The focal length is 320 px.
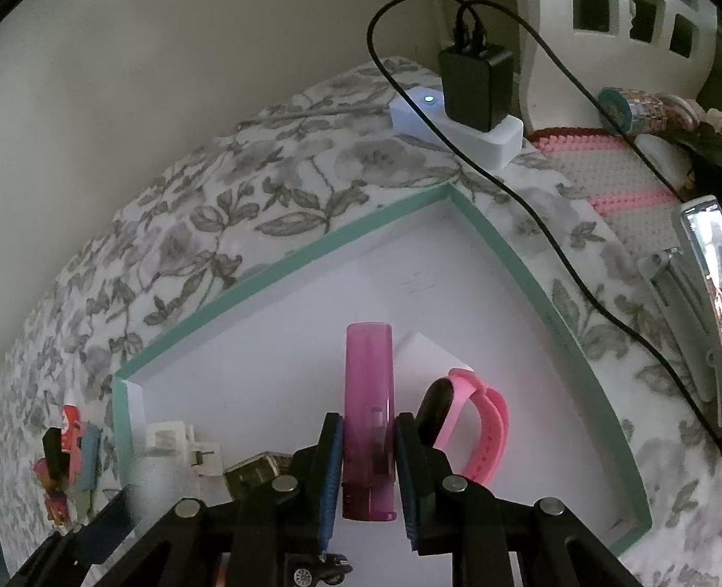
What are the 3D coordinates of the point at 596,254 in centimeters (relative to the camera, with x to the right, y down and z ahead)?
(15.8, -3.3, 17.5)

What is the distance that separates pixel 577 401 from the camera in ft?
0.44

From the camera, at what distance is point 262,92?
0.40 metres

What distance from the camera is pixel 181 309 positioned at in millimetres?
246

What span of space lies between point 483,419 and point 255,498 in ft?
0.34

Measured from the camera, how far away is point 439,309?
183mm

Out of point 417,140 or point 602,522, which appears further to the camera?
point 417,140

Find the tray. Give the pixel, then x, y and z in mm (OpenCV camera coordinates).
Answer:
(281,278), at (-51, -10, 206)

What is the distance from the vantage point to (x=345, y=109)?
0.32 meters

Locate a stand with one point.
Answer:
(687, 325)

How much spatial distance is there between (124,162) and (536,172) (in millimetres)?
547

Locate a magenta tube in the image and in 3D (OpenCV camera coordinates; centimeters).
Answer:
[368, 388], at (0.3, 3.6, 11.9)

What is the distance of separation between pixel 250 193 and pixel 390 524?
0.954 feet

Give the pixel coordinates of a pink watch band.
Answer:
(474, 430)

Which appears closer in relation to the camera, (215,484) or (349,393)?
(349,393)

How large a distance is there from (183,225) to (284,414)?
237 mm

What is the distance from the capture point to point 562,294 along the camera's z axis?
0.17m

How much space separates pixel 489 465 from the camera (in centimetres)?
12.6

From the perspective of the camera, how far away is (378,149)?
0.27 meters

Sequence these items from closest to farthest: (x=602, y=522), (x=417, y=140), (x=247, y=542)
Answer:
1. (x=247, y=542)
2. (x=602, y=522)
3. (x=417, y=140)

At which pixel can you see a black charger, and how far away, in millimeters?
(469,95), 191 millimeters

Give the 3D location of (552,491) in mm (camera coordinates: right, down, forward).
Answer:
(99, 97, 119)
